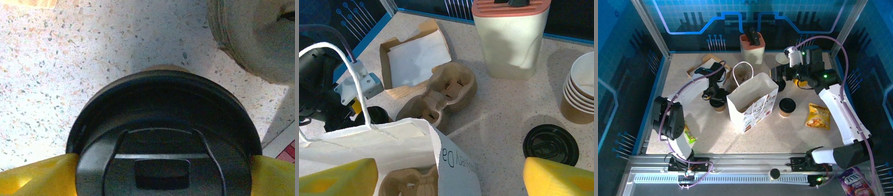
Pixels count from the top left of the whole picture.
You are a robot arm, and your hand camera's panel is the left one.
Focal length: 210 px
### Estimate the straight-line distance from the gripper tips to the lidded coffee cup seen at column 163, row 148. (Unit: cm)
Approx. 2.0 cm

